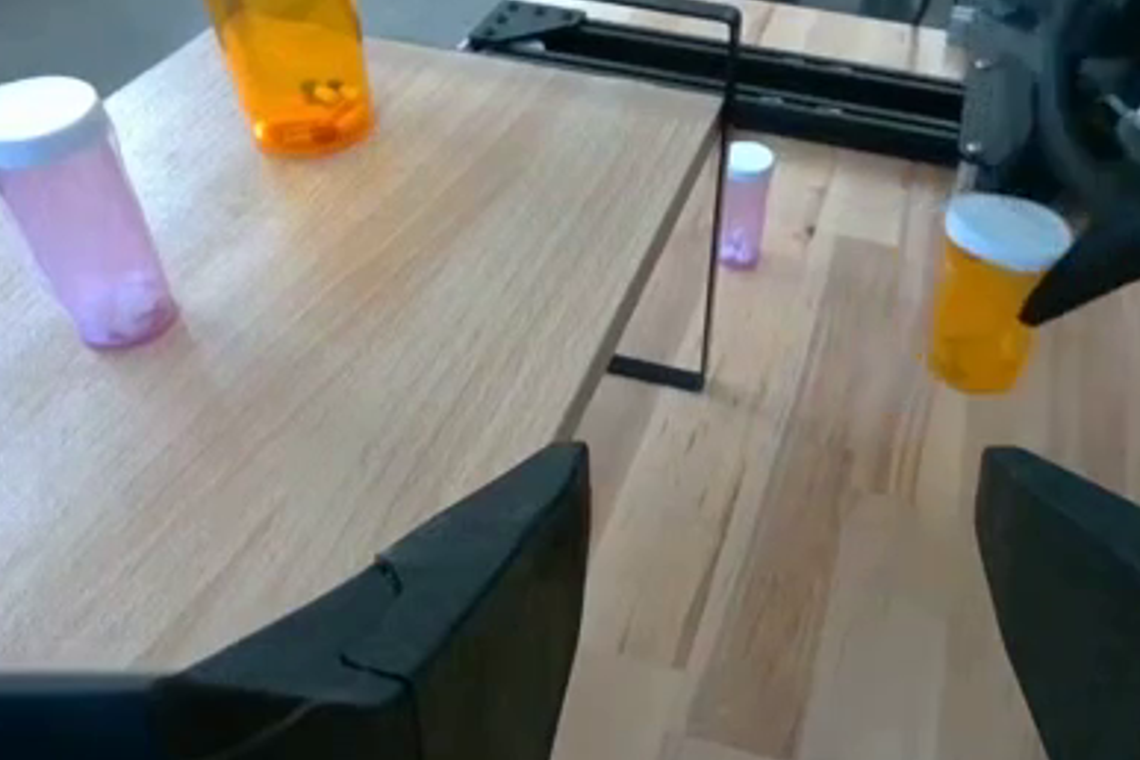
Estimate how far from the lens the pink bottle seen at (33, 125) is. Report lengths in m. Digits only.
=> 0.196
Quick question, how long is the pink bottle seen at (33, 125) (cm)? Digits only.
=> 6.3
